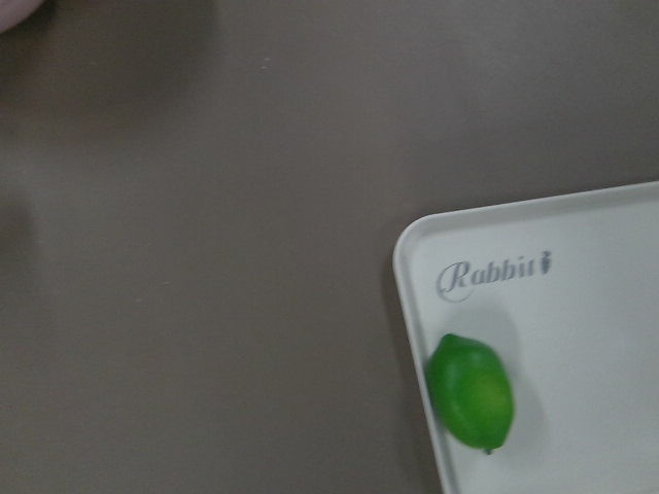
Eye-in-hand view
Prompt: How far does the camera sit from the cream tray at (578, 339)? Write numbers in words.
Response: thirty-four centimetres

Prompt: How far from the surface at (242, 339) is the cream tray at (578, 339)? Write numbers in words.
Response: twenty-three centimetres

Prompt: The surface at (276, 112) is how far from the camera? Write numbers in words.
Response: thirty-five centimetres

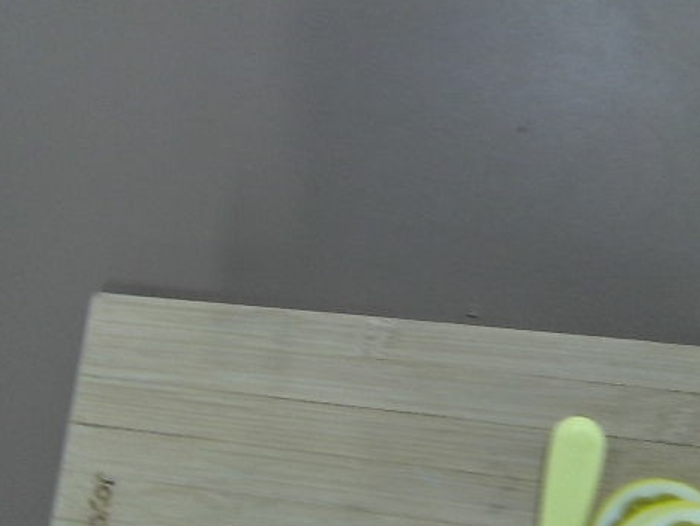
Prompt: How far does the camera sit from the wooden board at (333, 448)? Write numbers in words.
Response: thirty-one centimetres

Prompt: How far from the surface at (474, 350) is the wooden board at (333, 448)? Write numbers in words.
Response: eight centimetres

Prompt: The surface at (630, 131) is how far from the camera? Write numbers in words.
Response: thirty-four centimetres

